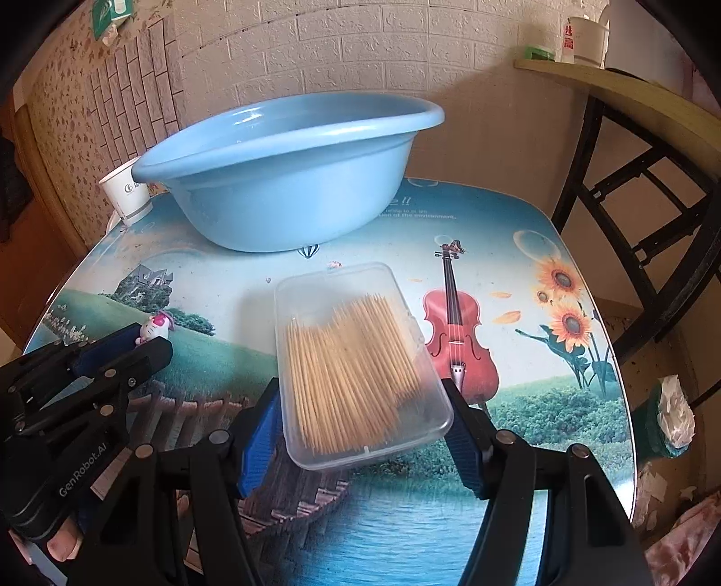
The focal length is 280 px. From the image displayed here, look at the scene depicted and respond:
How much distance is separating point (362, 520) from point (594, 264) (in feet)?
3.31

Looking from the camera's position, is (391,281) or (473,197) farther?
(473,197)

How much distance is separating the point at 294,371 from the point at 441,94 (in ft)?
2.14

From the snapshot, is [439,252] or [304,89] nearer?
[439,252]

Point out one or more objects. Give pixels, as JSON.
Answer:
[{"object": "clear toothpick box", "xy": [356, 356]}]

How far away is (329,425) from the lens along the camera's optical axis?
0.350 feet

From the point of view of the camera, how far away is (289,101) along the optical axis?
0.25 meters

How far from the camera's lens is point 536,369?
0.424 ft

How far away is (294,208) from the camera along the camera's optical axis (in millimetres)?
151

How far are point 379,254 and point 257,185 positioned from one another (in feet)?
0.32

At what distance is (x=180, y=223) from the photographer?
24.8cm

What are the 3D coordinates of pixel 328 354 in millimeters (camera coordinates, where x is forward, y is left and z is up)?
(130, 15, -21)

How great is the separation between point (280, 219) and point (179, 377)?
0.370 feet

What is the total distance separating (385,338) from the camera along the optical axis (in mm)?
133

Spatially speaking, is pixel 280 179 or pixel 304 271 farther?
pixel 304 271

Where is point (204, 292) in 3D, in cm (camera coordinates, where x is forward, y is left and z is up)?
(17.4, 11.1, 1.2)

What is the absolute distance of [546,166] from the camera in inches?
20.16

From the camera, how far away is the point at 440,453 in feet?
0.35
